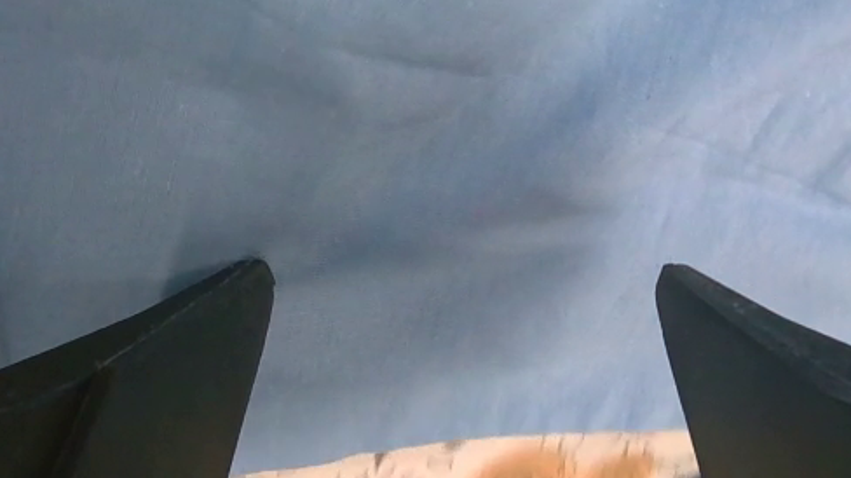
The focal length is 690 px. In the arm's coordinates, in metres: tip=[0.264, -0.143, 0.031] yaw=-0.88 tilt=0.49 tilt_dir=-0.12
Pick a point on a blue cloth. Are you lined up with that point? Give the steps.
Blue cloth: at (471, 47)
Going straight down, the gripper lands at: (439, 240)
Error right in the picture ≈ 0.008 m
Error up in the picture ≈ 0.047 m
Picture right, in the arm's axes = (cos(yaw), sin(yaw)) = (cos(-0.88), sin(-0.88)) = (0.637, -0.771)
Picture up, in the arm's axes = (-sin(yaw), cos(yaw)) = (0.771, 0.637)
Move = error right × picture right + error up × picture up = 0.008 × (0.637, -0.771) + 0.047 × (0.771, 0.637) = (0.041, 0.024) m
Goal = tip + move = (0.264, -0.143) + (0.041, 0.024) = (0.305, -0.119) m
Distance to move = √(0.041² + 0.024²) = 0.048 m
Lined up (within 0.02 m)? 0.048 ≥ 0.02, so no
